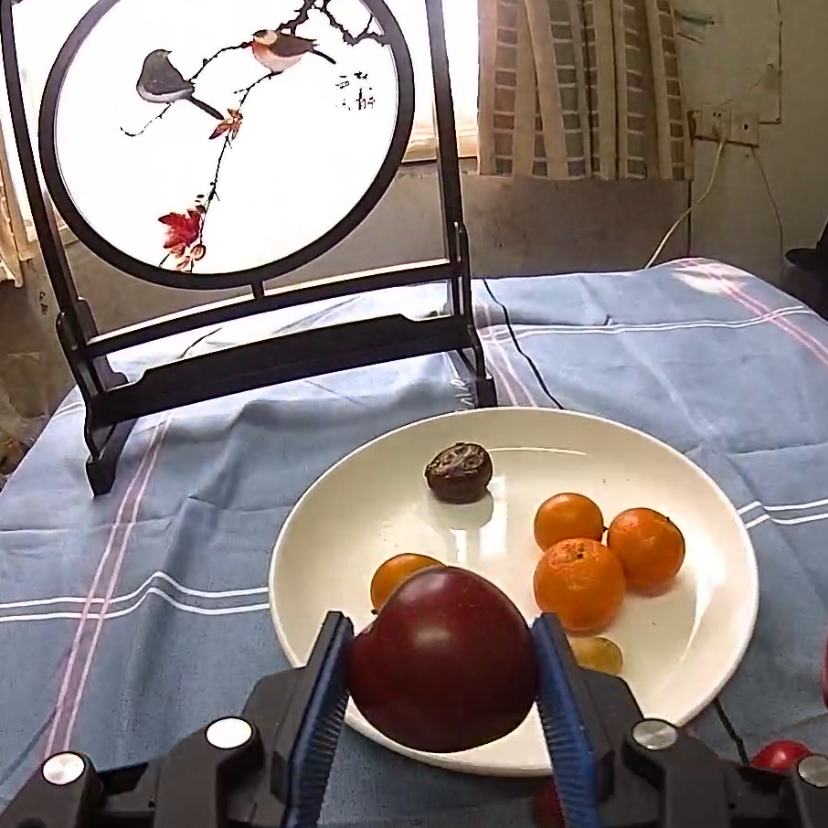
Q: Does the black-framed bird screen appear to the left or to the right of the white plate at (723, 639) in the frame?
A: left
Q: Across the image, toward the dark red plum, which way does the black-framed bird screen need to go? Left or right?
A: right
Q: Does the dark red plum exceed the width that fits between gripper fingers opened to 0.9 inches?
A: yes
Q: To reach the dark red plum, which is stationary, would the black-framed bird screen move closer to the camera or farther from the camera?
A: closer
